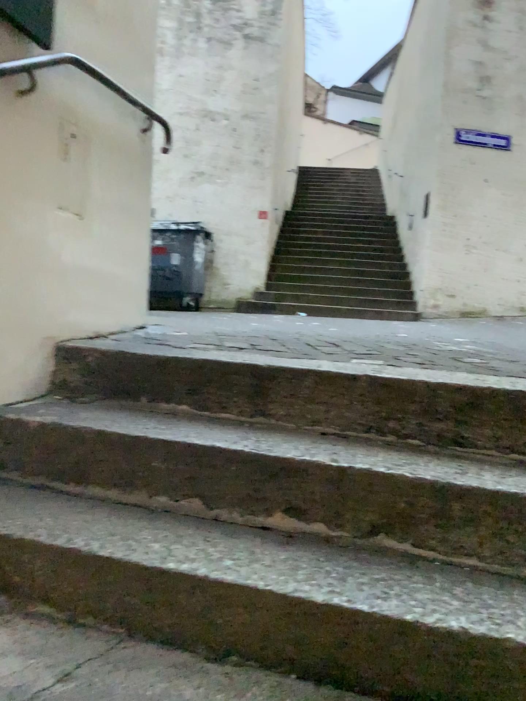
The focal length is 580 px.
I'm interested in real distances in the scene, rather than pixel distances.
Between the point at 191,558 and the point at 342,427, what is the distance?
0.58m

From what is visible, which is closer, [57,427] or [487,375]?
[57,427]

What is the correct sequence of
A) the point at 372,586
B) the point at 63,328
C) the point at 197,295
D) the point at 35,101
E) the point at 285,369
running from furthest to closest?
the point at 197,295 > the point at 63,328 > the point at 35,101 > the point at 285,369 > the point at 372,586

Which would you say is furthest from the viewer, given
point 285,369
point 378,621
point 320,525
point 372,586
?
point 285,369

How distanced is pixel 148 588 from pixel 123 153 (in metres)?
1.80

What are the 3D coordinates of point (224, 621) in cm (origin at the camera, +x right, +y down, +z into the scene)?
(-7, 52, 108)

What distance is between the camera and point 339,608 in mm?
1019

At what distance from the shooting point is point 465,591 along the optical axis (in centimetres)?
110

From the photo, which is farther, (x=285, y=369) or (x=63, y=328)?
(x=63, y=328)

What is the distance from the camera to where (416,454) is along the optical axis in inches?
54.9

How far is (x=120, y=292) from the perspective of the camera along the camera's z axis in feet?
7.82

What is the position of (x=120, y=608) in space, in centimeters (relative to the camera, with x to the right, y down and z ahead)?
(-27, 51, 111)

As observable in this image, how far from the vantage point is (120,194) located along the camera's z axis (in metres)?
2.36

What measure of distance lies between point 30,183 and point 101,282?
0.55m

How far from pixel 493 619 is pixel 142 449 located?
83cm

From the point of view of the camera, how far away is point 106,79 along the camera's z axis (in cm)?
213

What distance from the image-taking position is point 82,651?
1.06 metres

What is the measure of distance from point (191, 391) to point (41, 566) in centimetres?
65

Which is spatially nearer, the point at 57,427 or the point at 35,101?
the point at 57,427

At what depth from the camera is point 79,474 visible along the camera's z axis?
4.76ft

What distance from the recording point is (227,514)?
135 cm

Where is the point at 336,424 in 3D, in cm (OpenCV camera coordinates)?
(20, 22, 156)

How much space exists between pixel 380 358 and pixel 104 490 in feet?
3.06
